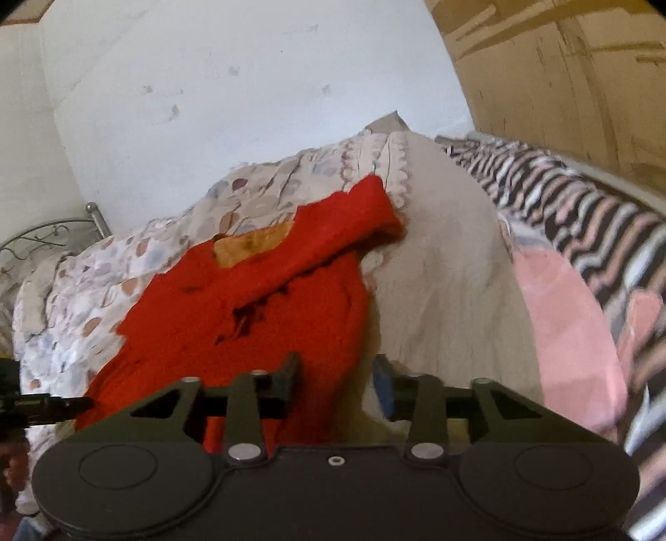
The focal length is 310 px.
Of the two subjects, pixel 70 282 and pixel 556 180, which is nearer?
pixel 556 180

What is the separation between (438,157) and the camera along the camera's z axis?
0.52m

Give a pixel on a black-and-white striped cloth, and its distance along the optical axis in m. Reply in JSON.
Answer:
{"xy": [583, 217], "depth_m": 0.255}

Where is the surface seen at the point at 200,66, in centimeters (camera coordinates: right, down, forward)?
(-69.7, -112.9, 118.5)

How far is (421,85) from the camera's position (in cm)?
118.1

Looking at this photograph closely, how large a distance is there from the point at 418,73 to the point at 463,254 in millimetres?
1323

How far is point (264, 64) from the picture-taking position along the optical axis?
118.7 cm

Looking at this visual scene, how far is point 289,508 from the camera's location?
41 millimetres

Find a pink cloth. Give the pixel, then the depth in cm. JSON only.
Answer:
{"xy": [562, 325], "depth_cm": 16.2}

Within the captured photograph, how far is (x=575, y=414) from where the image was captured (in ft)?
0.40

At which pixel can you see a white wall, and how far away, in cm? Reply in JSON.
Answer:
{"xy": [228, 104], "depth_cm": 129.9}

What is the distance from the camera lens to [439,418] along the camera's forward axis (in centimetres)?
6.8

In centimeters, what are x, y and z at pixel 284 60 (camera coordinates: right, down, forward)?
(-24.8, -107.1, 117.2)

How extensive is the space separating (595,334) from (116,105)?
2174mm

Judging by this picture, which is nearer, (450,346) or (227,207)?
(450,346)

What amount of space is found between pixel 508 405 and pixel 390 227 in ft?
0.89

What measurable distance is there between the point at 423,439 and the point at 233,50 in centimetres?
169.8

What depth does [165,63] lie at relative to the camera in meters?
1.16

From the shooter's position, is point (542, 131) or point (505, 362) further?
point (542, 131)

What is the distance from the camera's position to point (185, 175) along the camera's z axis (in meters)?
1.51
